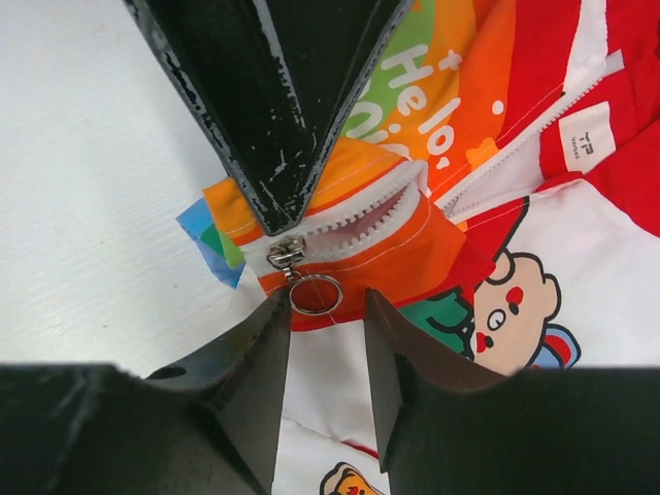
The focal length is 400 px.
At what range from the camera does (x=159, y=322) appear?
0.22 meters

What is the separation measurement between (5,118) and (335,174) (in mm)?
213

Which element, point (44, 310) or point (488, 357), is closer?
point (44, 310)

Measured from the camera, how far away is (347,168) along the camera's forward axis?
0.453ft

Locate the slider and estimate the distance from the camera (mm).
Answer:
[285,253], 137 mm

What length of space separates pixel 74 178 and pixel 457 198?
230 mm

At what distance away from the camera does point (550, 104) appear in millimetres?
250

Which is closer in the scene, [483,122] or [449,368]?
[449,368]

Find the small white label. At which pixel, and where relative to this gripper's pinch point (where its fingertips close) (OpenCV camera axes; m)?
(584, 137), offset (0.172, -0.094, 0.118)

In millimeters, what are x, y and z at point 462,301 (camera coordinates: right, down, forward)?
(60, 23, 183)

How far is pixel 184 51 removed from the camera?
0.280ft

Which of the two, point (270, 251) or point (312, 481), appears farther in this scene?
point (312, 481)

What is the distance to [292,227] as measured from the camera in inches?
5.23

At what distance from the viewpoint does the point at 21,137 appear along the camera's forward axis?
226mm

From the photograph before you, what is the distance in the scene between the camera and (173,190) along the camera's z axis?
0.24 meters

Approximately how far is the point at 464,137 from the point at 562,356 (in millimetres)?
152

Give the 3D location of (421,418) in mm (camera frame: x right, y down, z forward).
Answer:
(14, 26, 61)

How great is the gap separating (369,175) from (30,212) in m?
0.20

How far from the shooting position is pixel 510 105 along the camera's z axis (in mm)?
247
